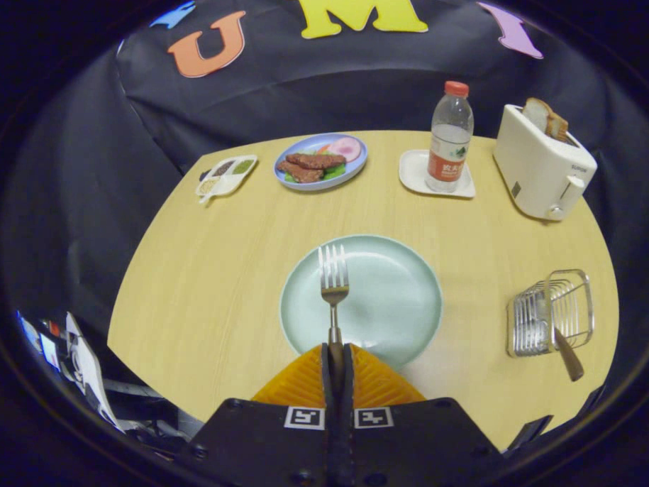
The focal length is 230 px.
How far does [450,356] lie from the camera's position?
0.222 metres

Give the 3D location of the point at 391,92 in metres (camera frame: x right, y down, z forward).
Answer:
(0.185, -0.507, 0.500)

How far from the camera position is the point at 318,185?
411 mm

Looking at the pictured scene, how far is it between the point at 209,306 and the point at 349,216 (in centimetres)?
30.4

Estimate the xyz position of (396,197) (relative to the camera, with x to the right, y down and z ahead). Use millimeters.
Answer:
(128, -95, 387)

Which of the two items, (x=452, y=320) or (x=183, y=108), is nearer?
(x=452, y=320)

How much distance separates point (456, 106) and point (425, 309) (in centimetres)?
31.3

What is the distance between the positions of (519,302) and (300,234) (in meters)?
0.363

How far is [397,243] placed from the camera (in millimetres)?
299

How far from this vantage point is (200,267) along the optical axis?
0.402 meters

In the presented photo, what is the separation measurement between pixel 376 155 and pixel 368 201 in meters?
0.164

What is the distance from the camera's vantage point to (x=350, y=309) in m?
0.289

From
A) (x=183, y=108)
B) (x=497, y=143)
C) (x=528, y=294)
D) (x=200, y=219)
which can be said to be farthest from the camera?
(x=183, y=108)

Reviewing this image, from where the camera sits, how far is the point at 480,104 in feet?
1.411

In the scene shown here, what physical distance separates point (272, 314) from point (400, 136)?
0.542 meters

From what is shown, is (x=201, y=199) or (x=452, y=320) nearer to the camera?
(x=452, y=320)

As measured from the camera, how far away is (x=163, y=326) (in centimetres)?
34.2

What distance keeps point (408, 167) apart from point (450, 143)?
158 mm

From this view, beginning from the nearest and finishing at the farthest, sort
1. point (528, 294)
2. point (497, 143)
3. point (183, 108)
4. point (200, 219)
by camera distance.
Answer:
point (528, 294) < point (497, 143) < point (200, 219) < point (183, 108)

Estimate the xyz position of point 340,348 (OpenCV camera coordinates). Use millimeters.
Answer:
(9, 72, 124)

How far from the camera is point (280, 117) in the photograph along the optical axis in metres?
0.642

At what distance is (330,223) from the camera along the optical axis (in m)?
0.388

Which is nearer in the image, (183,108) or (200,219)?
(200,219)
